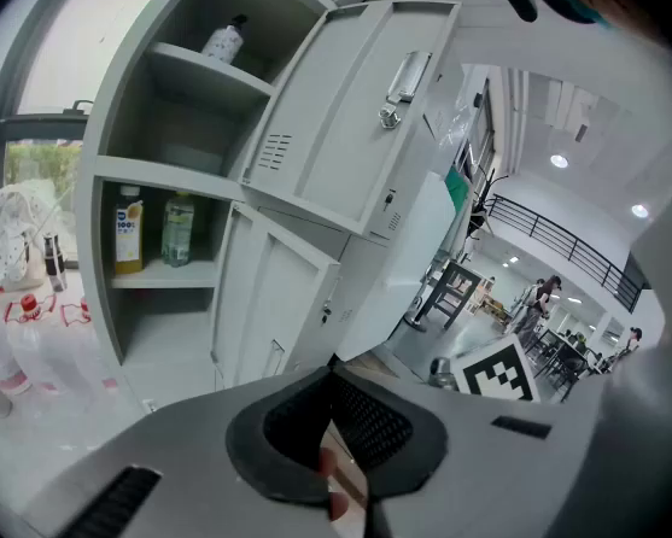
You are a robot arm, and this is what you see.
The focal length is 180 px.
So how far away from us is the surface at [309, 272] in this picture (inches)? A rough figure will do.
approximately 8 inches

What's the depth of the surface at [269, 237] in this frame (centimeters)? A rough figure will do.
approximately 24 centimeters

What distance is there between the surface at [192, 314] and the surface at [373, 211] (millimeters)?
approximately 639 millimeters

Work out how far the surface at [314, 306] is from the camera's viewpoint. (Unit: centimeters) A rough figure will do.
approximately 20 centimeters

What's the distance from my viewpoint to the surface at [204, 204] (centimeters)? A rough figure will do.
approximately 53 centimeters

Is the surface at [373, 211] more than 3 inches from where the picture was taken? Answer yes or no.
yes

